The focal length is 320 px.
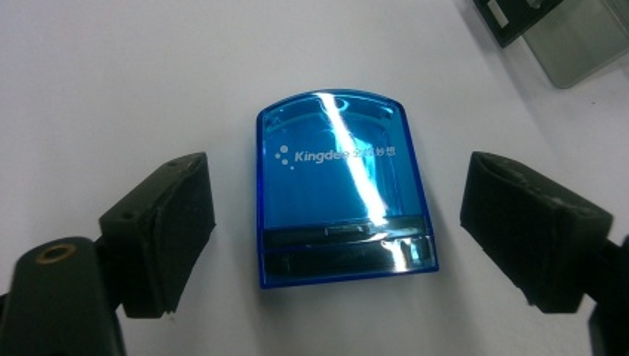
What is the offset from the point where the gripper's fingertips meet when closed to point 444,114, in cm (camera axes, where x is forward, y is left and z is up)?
(0.9, -4.0, 3.2)

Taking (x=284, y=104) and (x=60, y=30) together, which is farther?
(x=60, y=30)

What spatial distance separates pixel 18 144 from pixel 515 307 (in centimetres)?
17.8

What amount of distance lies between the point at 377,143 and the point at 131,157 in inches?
3.34

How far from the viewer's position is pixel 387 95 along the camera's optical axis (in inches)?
4.80

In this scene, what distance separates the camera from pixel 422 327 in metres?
0.102

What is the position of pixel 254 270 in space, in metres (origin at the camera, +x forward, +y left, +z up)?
(0.104, 0.019, -0.030)

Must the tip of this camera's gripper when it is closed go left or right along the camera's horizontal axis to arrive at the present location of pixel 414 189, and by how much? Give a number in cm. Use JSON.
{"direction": "right", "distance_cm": 2.1}

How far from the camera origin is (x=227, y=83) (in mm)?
120

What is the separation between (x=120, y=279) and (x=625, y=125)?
0.578 ft

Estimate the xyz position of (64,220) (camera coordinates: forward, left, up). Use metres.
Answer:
(0.106, 0.083, -0.014)

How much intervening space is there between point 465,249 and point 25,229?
14.6 centimetres

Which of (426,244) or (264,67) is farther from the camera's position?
(264,67)

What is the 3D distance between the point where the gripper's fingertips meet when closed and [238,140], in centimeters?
4.2

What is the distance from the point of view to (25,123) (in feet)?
0.375

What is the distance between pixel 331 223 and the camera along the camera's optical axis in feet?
0.304

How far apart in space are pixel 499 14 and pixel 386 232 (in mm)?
100

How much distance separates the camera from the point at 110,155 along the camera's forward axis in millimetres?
112

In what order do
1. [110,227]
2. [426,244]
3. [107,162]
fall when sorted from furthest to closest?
[107,162], [426,244], [110,227]

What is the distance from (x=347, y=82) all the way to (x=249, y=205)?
2.32 inches

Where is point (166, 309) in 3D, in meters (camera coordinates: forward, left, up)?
(0.069, 0.031, -0.028)

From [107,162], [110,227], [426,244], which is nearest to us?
[110,227]

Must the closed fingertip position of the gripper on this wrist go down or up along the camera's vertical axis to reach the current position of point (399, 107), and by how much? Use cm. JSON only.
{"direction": "up", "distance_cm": 3.1}

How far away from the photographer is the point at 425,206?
0.310ft

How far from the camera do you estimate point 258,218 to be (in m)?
0.094

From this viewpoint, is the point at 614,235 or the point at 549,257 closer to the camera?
the point at 549,257

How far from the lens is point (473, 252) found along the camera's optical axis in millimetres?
108
